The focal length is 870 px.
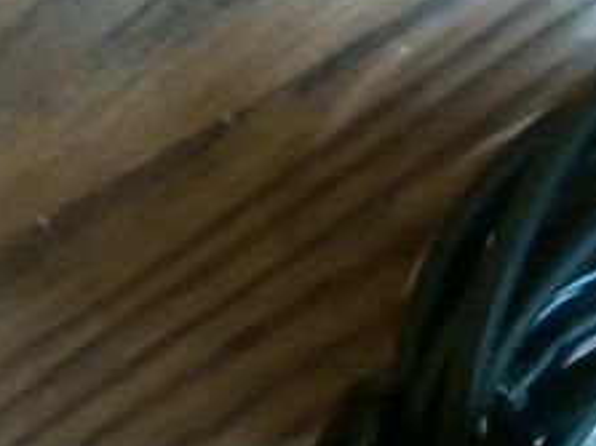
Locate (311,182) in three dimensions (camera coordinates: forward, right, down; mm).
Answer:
(103, 2, -5)

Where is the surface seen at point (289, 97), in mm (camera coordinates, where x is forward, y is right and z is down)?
(101, -1, -15)

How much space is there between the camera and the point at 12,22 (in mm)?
102

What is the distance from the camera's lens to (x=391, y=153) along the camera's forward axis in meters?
0.10

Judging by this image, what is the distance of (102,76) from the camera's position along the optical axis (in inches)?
4.02

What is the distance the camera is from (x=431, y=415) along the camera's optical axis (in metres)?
0.09

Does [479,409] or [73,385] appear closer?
[479,409]

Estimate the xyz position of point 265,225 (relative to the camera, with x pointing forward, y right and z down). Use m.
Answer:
(0.105, -0.003, 0.000)

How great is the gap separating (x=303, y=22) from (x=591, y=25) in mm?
34

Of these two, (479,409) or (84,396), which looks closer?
(479,409)

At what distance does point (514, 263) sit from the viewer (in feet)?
0.29

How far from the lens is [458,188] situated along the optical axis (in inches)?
4.03

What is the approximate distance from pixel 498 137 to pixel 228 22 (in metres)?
0.03

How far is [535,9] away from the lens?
0.10 m

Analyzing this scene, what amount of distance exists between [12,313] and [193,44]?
0.125 feet

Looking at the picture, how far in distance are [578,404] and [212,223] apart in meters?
0.05

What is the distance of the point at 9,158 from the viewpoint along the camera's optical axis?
0.10 metres

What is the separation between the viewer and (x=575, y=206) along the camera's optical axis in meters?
0.09

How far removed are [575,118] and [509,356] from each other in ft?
0.09

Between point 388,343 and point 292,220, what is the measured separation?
0.02 m
